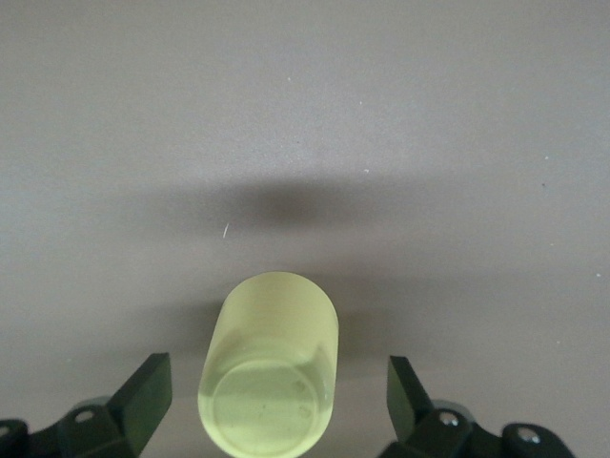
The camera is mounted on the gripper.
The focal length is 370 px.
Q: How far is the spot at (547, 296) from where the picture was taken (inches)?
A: The depth is 9.2 in.
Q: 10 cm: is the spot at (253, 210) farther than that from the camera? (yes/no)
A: Yes
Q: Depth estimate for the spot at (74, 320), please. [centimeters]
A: Looks like 23.1 cm.
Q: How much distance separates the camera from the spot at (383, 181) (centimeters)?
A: The camera is 22.3 cm from the spot at (383, 181).
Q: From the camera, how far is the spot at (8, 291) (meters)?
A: It's 0.228 m away.
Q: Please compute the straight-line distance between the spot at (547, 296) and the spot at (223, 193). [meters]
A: ~0.214 m
